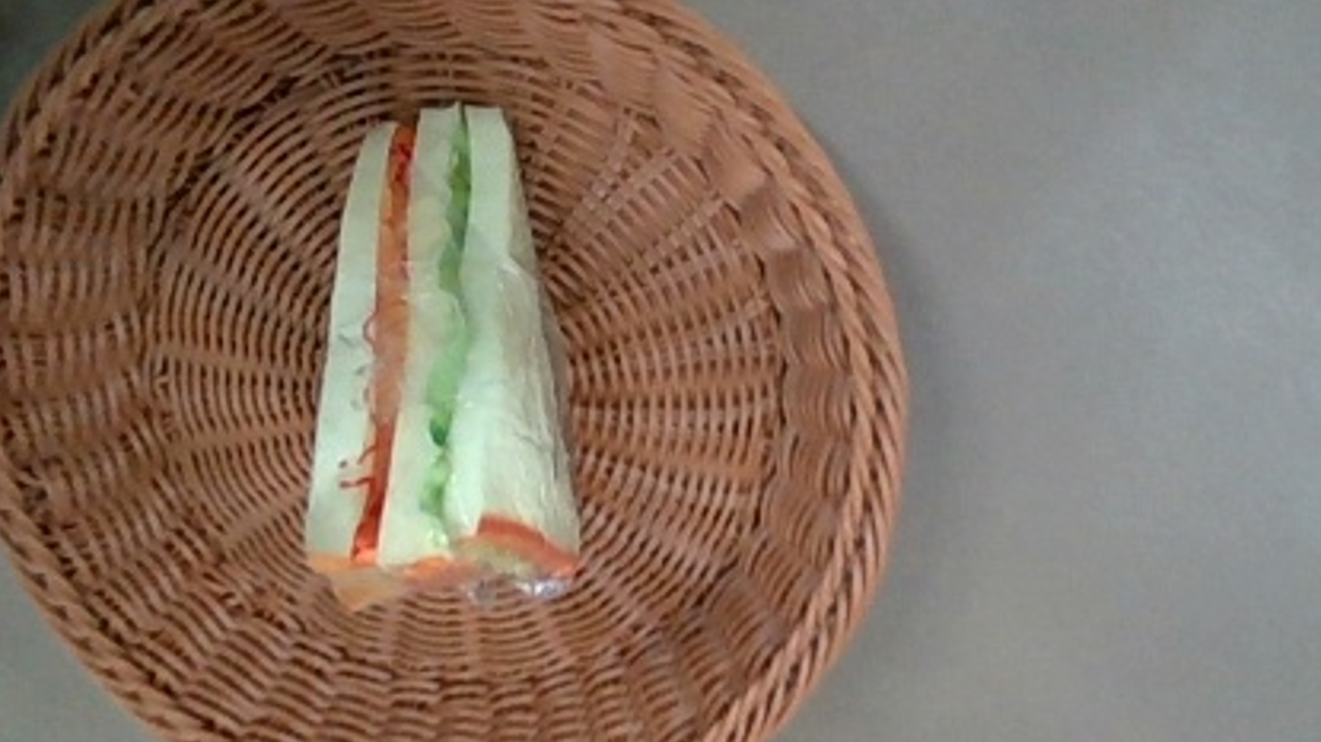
The breadth of the round reddish-brown wicker basket is about 0.289m.
The segment joining the sandwich seen at (444, 482) and the round reddish-brown wicker basket seen at (144, 243) has a length of 0.171m.
The sandwich has a depth from the camera of 0.305m.
